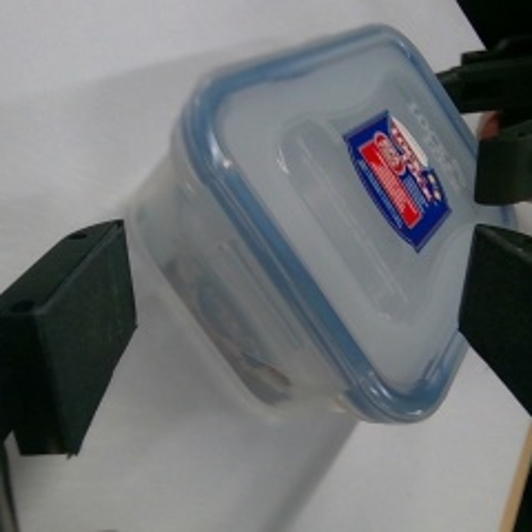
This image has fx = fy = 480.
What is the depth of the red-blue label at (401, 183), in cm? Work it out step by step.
Actual size: about 3.8 cm
Opposite edges: (368, 123), (431, 236)
Size in pixels = sqrt((431 - 368)^2 + (236 - 123)^2) = 129 px
Distance from the camera = focal length * actual size / size in pixels = 480 * 3.8 / 129 = 14.1 cm
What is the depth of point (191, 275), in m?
0.13
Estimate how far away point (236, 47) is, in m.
0.20
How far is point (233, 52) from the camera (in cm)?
19.4
